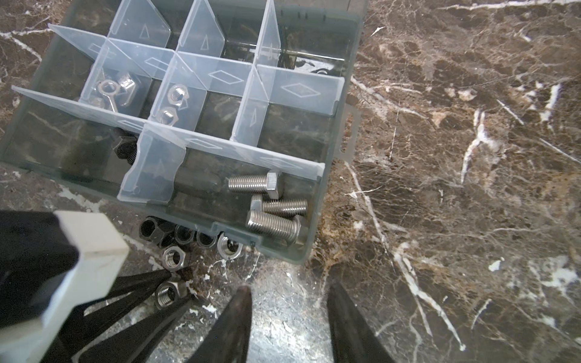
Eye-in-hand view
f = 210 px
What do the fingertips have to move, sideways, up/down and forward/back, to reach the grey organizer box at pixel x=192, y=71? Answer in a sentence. It's 9.1 cm left, 8.6 cm up and 15.9 cm forward.
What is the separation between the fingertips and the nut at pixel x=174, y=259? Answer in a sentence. The nut at pixel x=174, y=259 is 15.6 cm away.
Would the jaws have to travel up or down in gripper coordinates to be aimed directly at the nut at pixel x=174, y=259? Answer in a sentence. In the end effector's frame, the vertical direction toward the nut at pixel x=174, y=259 is down.
